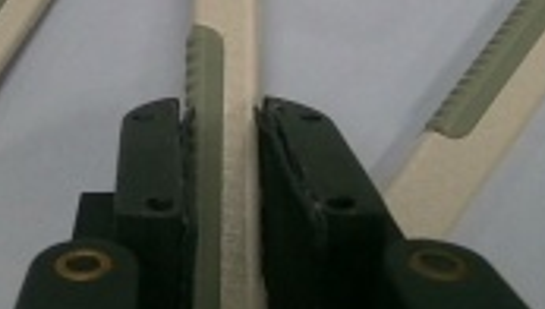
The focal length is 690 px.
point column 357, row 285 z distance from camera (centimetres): 8
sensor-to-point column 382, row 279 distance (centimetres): 7
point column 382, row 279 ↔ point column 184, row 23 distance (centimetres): 6
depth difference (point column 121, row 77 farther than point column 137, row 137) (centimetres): 3
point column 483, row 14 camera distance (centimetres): 13
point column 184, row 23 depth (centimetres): 12
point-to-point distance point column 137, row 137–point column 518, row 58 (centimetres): 7
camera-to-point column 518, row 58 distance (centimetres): 12
